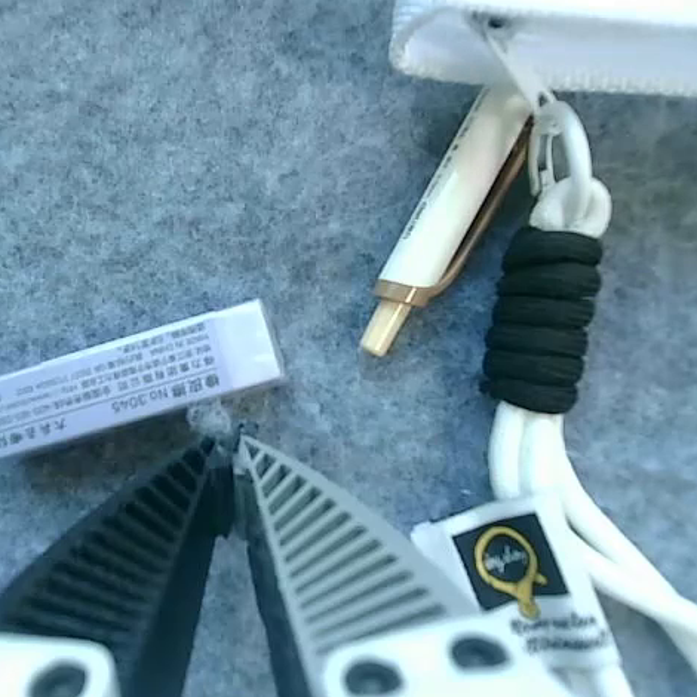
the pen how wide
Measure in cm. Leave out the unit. 1.4
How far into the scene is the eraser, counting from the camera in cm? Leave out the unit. 12.3
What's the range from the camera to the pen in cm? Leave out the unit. 12.6
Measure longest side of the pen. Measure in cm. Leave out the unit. 5.5
